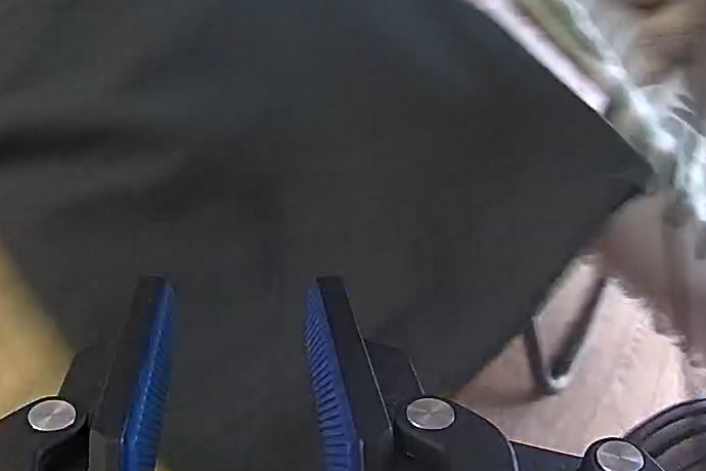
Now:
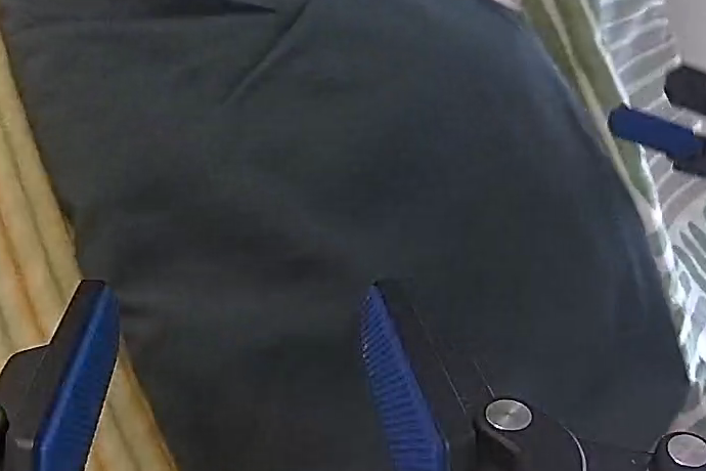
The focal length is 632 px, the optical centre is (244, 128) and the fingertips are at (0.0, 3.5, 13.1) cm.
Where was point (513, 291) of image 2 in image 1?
[369, 121]
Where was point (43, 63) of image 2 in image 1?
out of view
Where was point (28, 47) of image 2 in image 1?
out of view
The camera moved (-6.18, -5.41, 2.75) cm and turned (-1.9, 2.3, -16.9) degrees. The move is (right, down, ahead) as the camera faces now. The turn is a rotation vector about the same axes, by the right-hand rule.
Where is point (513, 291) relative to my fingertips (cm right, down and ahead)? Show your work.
Match in image 1: (369, 121)
Lens distortion: too large to triangulate
Depth by eye ≈ 20.5 cm
Right of the camera ≈ 9.5 cm
Down from the camera ≈ 5.8 cm
From the fingertips = (right, down, depth) − fingertips = (9.5, 5.8, 20.5) − (0.0, 3.5, 13.1) = (9.5, 2.3, 7.4) cm
Would closing now pinch that exact spot? no
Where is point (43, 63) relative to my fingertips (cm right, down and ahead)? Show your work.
Match in image 1: out of view, so can't triangulate
Depth by eye ≈ 17.7 cm
Right of the camera ≈ -5.9 cm
Down from the camera ≈ -1.9 cm
From the fingertips = (right, down, depth) − fingertips = (-5.9, -1.9, 17.7) − (0.0, 3.5, 13.1) = (-5.9, -5.4, 4.6) cm
Would closing now pinch that exact spot? no
